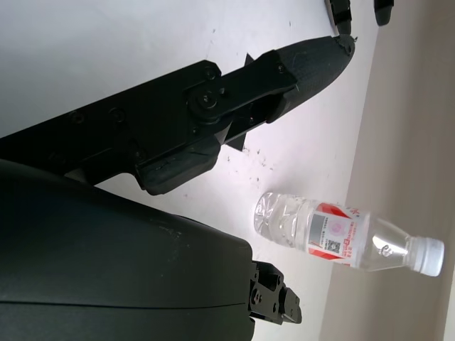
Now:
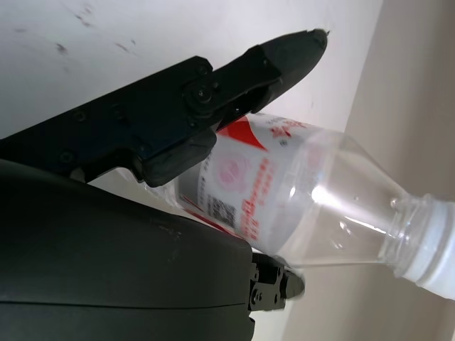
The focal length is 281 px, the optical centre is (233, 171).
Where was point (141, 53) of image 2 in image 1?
[277, 165]
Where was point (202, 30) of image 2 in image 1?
[295, 140]
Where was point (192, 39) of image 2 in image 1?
[292, 147]
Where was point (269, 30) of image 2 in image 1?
[318, 121]
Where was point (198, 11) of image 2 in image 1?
[294, 132]
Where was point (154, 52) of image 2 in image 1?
[281, 162]
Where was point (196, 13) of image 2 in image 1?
[293, 134]
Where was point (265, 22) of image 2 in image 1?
[316, 118]
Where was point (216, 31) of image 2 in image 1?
[299, 137]
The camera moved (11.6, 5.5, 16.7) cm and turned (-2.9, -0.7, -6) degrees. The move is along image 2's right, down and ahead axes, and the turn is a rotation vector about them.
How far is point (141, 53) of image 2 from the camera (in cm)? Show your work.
Same point in image 1: (277, 165)
Lens distortion: small
Without the rotation = (277, 165) rotated by (2.9, 0.7, 6) degrees = (282, 156)
Shift in x = 282 - 141 = 141 px
Pixels from centre = 282 - 233 = 49 px
Depth = (focal length * move right - pixels from centre * move ahead) / shift = (281 * 11.6 - 49 * 16.7) / 141 = (3259.6 - 818.3) / 141 = 2441.3 / 141 = 17.3 cm
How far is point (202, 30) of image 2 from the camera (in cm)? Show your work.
Same point in image 1: (295, 140)
Lens distortion: small
Without the rotation = (295, 140) rotated by (2.9, 0.7, 6) degrees = (303, 132)
Shift in y = 132 - 30 = 102 px
Pixels from centre = 132 - 171 = -39 px
Depth = (focal length * move down - pixels from centre * move ahead) / shift = (281 * 5.5 - (-39) * 16.7) / 102 = (1545.5 - (-651.3)) / 102 = 2196.8 / 102 = 21.5 cm
